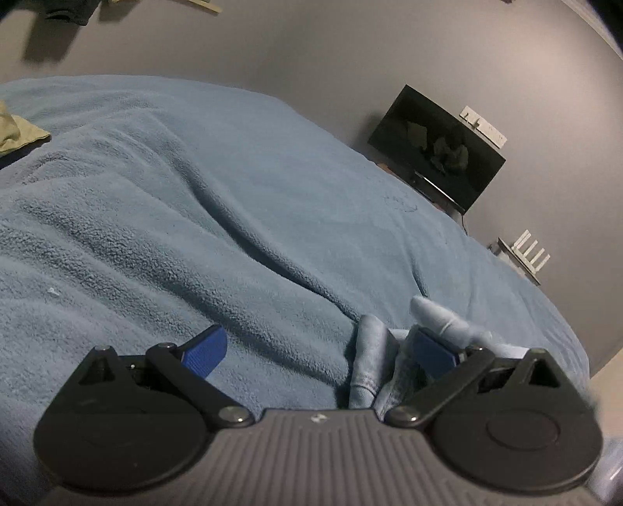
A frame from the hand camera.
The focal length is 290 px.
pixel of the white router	(525,255)
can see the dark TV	yes
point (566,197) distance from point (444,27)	1.55 metres
